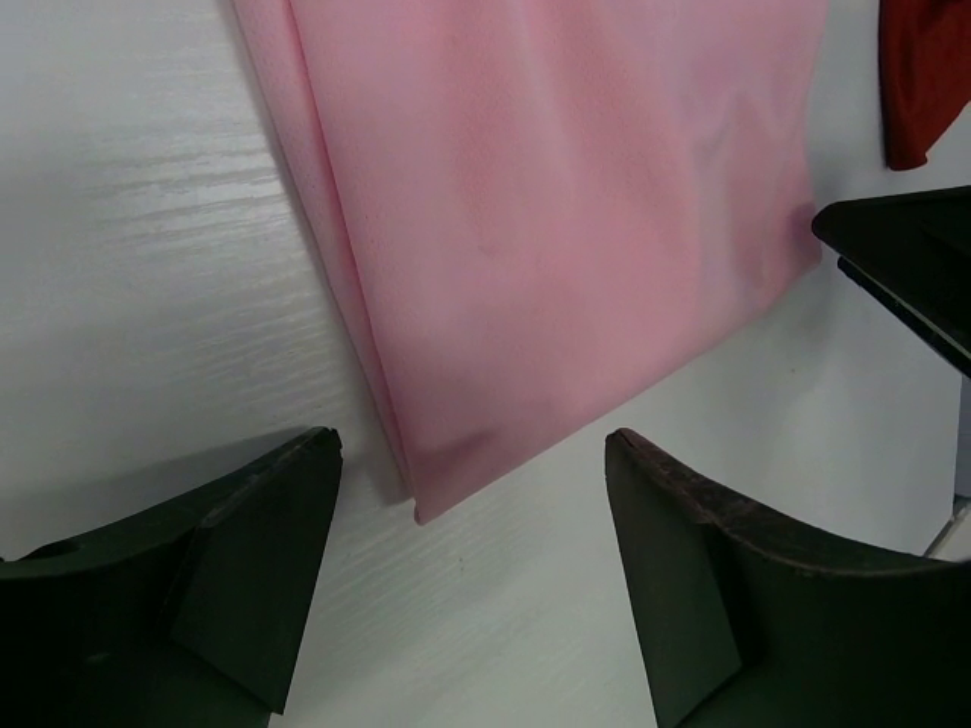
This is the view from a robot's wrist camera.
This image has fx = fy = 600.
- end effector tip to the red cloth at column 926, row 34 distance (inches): 14
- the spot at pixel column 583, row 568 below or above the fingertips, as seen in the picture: below
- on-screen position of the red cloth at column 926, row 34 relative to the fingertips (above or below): above
